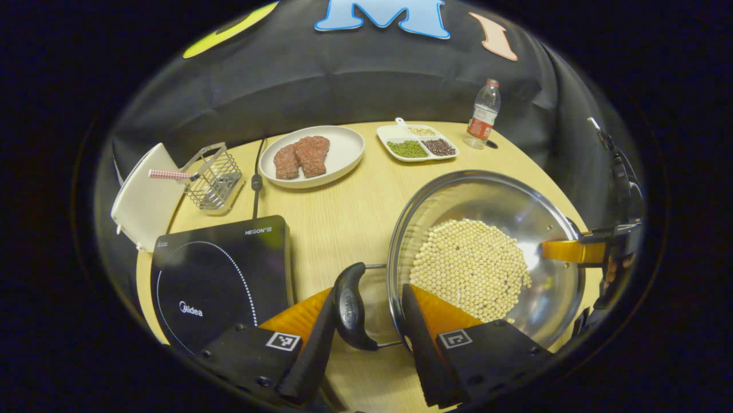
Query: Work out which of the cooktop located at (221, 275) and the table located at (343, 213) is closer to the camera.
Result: the cooktop
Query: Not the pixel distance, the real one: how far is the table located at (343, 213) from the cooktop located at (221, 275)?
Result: roughly 194 millimetres
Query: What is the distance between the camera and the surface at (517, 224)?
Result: roughly 207 millimetres
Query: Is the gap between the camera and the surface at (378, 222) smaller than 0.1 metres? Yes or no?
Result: no
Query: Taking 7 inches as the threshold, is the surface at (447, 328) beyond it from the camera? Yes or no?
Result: no
